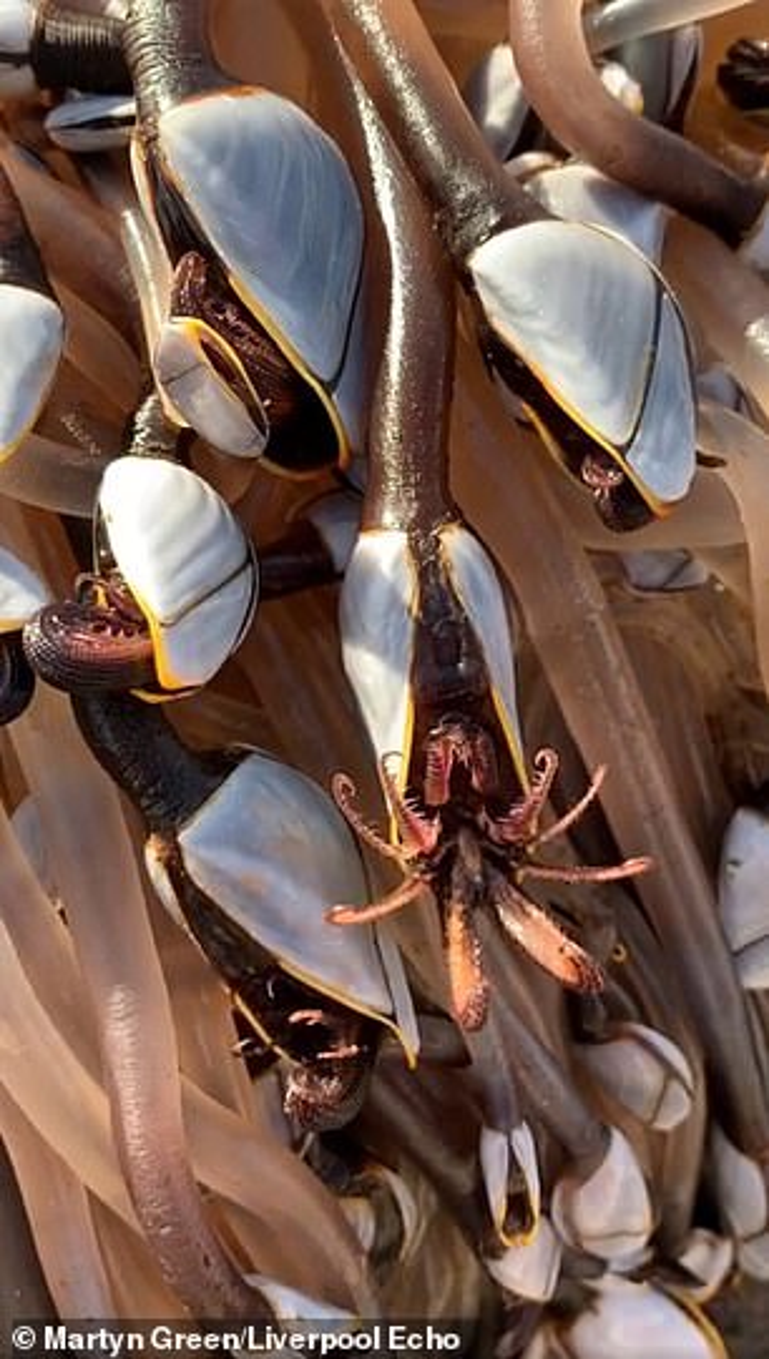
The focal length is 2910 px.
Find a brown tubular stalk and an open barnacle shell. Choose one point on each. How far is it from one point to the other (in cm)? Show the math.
Brown tubular stalk: pixel (131, 1026), depth ≈ 30.8 cm
Open barnacle shell: pixel (270, 224), depth ≈ 28.4 cm
Gap across the image ≈ 8.3 cm
Depth gap = 30.8 - 28.4 = 2.4 cm
Straight-line distance = √(gap across the image² + depth gap²) = √(8.3² + 2.4²) = 8.6 cm
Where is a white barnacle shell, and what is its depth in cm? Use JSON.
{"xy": [295, 885], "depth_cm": 29.4}
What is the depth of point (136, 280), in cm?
30.8
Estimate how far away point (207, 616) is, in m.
0.280
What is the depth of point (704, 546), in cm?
32.1
